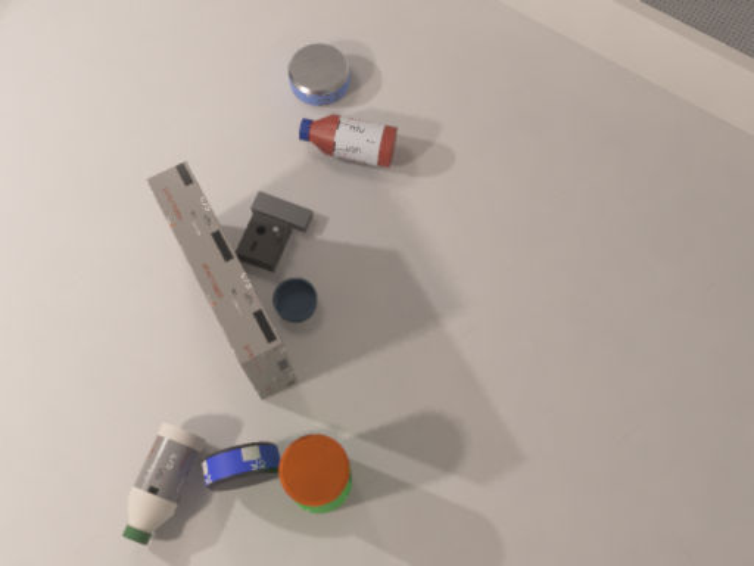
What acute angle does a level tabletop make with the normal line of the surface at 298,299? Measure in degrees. ~90 deg.
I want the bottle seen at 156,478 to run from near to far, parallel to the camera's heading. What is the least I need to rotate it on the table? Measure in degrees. ~19 deg.
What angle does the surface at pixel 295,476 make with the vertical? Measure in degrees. ~90 deg.
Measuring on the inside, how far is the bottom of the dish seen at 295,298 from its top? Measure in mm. ~16 mm.
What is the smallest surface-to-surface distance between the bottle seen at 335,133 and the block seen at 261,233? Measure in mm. ~111 mm.
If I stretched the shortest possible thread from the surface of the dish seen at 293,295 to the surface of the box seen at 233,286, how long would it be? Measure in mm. ~16 mm.
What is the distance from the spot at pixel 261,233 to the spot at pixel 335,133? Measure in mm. ~161 mm.
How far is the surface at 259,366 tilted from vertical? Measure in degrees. ~0 deg.
